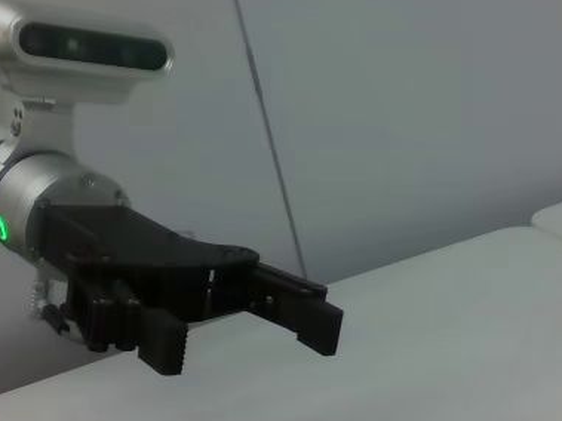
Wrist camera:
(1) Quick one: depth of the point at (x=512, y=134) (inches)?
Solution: 35.7 inches
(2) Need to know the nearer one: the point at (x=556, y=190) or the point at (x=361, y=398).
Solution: The point at (x=361, y=398)
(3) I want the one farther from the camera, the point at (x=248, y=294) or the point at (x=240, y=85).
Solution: The point at (x=240, y=85)
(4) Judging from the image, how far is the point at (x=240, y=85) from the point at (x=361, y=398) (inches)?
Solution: 13.2 inches
